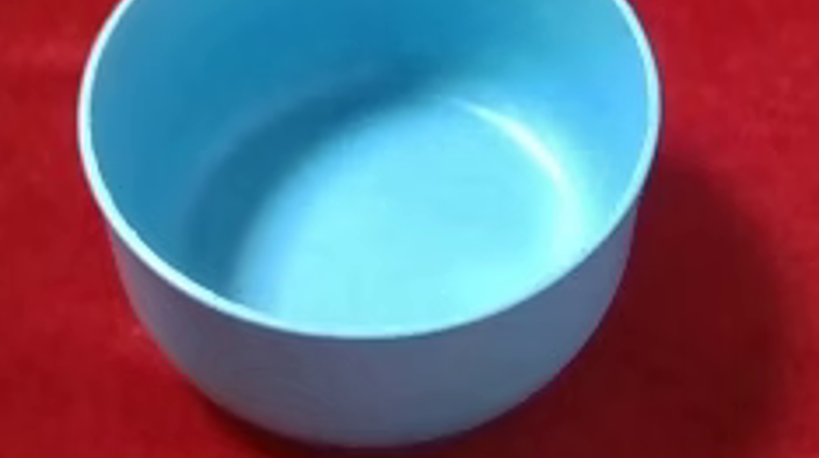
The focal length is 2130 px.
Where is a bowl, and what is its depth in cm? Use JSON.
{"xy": [369, 110], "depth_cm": 45.9}
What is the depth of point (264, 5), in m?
0.437
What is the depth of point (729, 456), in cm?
41.3
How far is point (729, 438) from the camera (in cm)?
41.6
